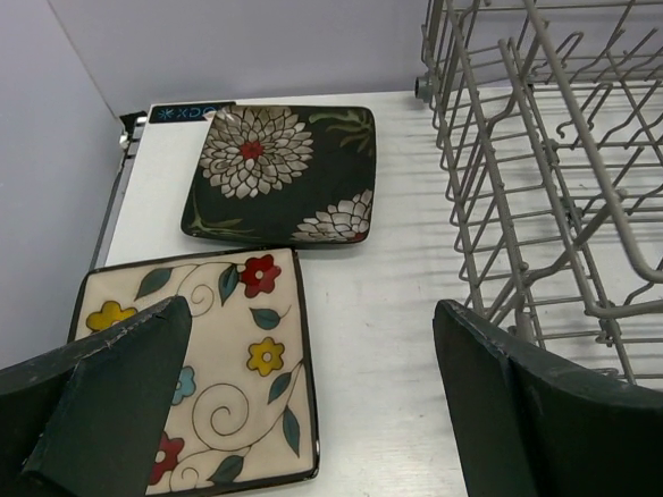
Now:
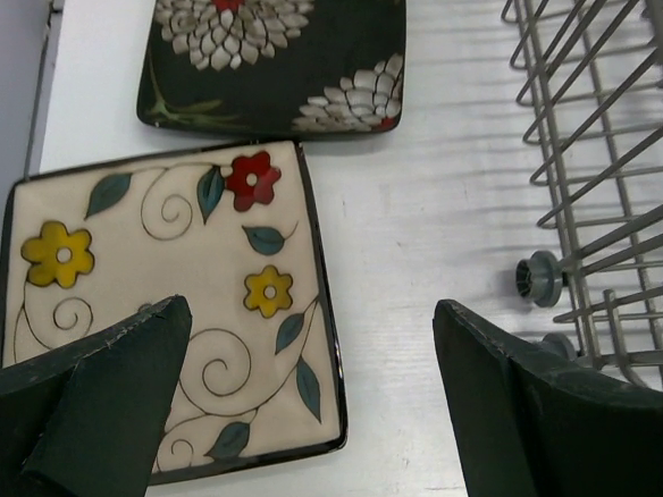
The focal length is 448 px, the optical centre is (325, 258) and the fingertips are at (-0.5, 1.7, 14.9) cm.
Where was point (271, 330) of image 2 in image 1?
[265, 385]
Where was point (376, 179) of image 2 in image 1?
[351, 277]
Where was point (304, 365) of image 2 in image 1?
[289, 413]
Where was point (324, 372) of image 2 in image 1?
[303, 418]
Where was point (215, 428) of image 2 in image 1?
[217, 459]
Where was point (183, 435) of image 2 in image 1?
[191, 464]
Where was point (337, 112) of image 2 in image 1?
[324, 229]
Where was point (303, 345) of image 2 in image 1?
[289, 397]
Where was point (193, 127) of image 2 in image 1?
[220, 237]
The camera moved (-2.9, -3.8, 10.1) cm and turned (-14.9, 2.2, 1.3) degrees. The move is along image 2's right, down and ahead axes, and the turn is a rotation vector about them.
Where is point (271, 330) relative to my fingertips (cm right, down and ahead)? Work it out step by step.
Match in image 1: (265, 385)
Lens distortion: small
With the camera's turn undone = (265, 385) rotated by (14.9, -2.2, -1.3) degrees = (251, 267)
Parallax in y = 267 - 330 = -63 px
Pixels from centre = 267 - 258 = 9 px
Depth = (focal length * move down - pixels from centre * move ahead) / parallax = (448 * (-3.8) - 9 * 10.1) / (-63) = (-1702.4 - 90.9) / (-63) = -1793.3 / (-63) = 28.5 cm
Right of the camera = (x - centre x) * depth / focal length = (271 - 325) * 28.5 / 448 = -3.4 cm
Down from the camera = (y - centre y) * depth / focal length = (330 - 258) * 28.5 / 448 = 4.6 cm
Offset = (right, down, depth) - fingertips = (-3.4, 4.6, 28.5) - (-0.5, 1.7, 14.9) = (-2.9, 2.9, 13.6) cm
Between the fingers? no
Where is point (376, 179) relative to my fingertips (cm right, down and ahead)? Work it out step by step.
Match in image 1: (351, 277)
Lens distortion: small
With the camera's turn undone = (351, 277) rotated by (14.9, -2.2, -1.3) degrees = (333, 159)
Parallax in x = 333 - 376 = -43 px
Pixels from centre = 333 - 325 = 8 px
Depth = (focal length * move right - pixels from centre * move ahead) / parallax = (448 * (-2.9) - 8 * 10.1) / (-43) = (-1299.2 - 80.8) / (-43) = -1380 / (-43) = 32.1 cm
Right of the camera = (x - centre x) * depth / focal length = (376 - 325) * 32.1 / 448 = 3.7 cm
Down from the camera = (y - centre y) * depth / focal length = (179 - 258) * 32.1 / 448 = -5.7 cm
Offset = (right, down, depth) - fingertips = (3.7, -5.7, 32.1) - (-0.5, 1.7, 14.9) = (4.2, -7.4, 17.2) cm
Between the fingers? no
